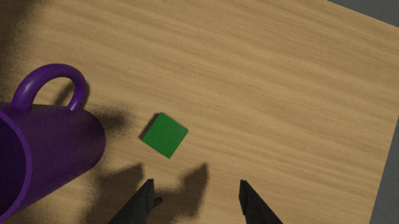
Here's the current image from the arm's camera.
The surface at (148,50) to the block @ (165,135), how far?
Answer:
9.7cm
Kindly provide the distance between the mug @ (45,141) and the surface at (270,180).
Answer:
21.1cm
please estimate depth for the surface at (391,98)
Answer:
23.2cm
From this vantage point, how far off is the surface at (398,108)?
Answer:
23.2cm
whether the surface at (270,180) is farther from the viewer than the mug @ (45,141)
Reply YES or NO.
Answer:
YES
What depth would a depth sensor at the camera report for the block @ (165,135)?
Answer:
17.8cm
